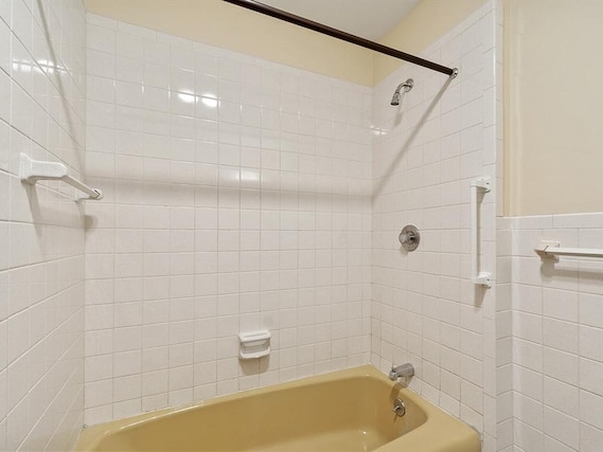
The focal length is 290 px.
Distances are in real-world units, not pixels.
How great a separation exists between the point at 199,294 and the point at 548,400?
1529 mm

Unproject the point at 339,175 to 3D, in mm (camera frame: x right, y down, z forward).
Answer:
(245, -320, 1785)

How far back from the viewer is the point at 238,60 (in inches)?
61.7

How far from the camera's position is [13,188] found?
2.26 ft

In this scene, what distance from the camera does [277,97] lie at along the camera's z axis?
164cm

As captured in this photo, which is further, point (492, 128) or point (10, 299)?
point (492, 128)

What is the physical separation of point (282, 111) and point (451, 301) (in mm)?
1340

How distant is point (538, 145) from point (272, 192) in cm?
122

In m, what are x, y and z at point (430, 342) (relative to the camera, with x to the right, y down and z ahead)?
(0.65, 0.59, 1.41)

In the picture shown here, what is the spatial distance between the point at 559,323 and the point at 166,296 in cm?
164

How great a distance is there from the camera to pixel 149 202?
141 cm

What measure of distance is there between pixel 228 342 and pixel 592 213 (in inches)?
63.8

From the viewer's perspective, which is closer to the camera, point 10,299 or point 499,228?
point 10,299

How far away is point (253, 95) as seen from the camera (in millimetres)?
1588

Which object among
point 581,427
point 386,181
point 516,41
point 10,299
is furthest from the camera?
point 386,181

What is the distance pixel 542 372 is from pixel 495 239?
0.52m

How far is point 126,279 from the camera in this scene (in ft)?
4.50

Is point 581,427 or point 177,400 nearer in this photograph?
point 581,427

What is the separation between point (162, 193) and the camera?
1425mm

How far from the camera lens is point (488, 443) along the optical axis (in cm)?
112

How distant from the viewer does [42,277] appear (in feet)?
2.83

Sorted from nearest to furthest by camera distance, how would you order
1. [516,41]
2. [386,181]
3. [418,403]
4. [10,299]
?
[10,299]
[516,41]
[418,403]
[386,181]

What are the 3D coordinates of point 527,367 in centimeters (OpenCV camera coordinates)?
(89, 56, 108)
